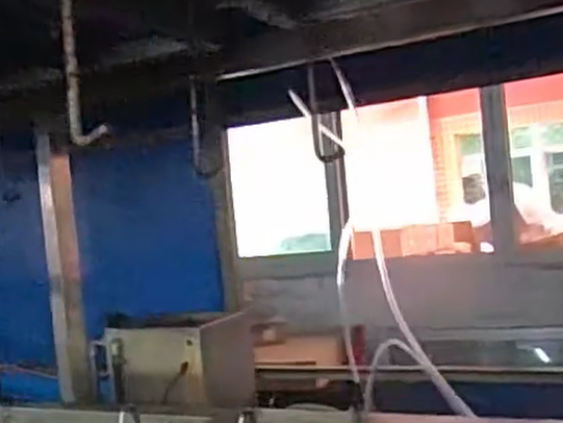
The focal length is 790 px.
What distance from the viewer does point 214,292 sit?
2.305 metres

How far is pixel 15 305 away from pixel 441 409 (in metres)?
1.041

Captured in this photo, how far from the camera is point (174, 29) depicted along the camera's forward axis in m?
2.163

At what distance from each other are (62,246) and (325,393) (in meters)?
1.190

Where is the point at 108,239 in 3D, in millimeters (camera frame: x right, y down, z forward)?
(-487, 78, 2186)

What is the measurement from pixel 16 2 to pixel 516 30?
114.5 centimetres

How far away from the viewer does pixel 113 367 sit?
2.092 m

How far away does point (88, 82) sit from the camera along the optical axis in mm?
2129

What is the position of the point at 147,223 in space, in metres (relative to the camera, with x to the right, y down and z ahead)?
(-0.385, 0.034, 2.233)

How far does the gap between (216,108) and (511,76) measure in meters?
0.816

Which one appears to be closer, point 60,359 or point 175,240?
point 60,359

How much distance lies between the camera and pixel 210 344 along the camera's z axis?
85.88 inches

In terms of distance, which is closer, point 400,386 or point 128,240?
point 400,386

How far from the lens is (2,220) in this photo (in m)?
1.854

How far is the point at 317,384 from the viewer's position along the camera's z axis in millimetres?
2726

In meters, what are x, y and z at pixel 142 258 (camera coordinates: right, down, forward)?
(-0.400, 0.136, 2.230)

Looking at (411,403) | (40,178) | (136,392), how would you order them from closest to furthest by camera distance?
(411,403), (40,178), (136,392)

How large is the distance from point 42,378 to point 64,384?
3.40 inches

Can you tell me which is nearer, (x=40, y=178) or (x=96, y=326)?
(x=40, y=178)

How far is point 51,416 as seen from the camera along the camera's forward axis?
1.900 meters

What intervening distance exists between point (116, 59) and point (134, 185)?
0.353m

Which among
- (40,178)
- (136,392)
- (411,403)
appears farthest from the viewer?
(136,392)

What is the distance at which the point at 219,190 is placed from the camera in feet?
7.528
